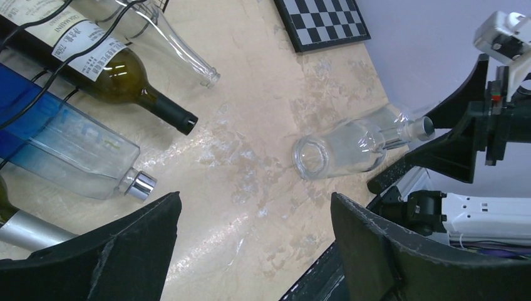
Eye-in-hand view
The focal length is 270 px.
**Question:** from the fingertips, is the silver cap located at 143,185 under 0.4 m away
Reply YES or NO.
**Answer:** YES.

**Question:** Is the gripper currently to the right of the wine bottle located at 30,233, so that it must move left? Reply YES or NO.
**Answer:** YES.

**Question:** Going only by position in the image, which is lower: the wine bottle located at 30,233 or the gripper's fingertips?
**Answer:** The wine bottle located at 30,233.

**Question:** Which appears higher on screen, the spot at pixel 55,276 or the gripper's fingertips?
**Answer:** The gripper's fingertips.

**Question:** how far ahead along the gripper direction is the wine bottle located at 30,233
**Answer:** 0.03 m.

